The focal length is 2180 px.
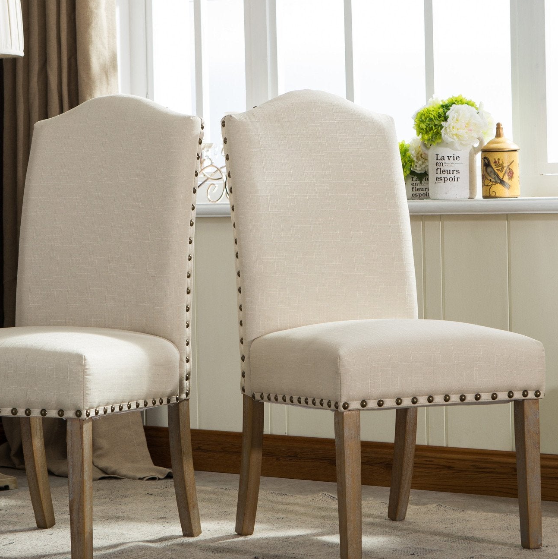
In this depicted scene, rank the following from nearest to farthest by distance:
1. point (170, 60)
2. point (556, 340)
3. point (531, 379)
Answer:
1. point (531, 379)
2. point (556, 340)
3. point (170, 60)

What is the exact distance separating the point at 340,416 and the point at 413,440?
956 mm

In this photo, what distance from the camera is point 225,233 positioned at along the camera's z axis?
633 centimetres

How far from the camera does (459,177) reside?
572 cm

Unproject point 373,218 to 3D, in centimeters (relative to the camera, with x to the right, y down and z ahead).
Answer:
(21, -14, 493)

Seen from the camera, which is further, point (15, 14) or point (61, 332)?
point (15, 14)

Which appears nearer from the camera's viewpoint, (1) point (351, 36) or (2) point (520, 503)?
(2) point (520, 503)

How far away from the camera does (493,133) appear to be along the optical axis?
570 cm

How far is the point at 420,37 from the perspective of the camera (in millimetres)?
6007

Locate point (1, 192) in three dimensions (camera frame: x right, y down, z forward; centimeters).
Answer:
(-89, -28, 693)

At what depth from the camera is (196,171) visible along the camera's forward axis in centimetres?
472

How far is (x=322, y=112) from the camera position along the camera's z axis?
4960mm

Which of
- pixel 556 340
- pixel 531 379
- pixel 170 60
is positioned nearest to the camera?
pixel 531 379

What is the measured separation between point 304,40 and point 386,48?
33 cm

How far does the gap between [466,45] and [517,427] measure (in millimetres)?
1704

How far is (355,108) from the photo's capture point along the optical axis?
5021 millimetres

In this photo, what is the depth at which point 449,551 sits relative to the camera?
4502 millimetres

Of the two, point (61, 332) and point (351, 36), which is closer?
point (61, 332)

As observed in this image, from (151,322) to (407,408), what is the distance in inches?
28.2

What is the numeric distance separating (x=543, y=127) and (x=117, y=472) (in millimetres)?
1551

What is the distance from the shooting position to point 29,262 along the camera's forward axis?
4.97m

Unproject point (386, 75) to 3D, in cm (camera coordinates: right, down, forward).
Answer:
(30, -57, 610)

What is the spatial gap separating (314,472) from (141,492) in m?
0.53
